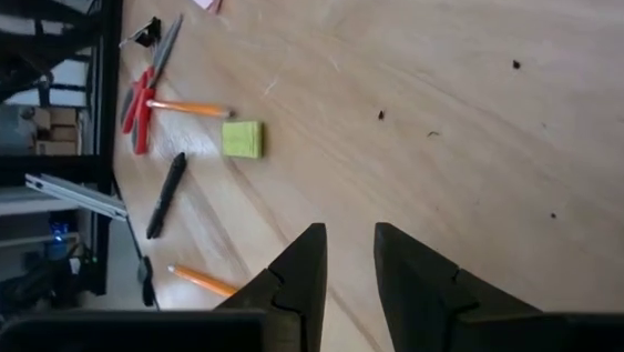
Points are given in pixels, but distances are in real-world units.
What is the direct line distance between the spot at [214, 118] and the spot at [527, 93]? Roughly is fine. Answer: 20cm
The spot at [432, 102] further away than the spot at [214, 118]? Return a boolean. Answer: False
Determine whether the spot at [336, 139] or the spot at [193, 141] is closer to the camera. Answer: The spot at [336, 139]
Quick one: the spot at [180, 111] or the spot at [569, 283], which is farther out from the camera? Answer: The spot at [180, 111]
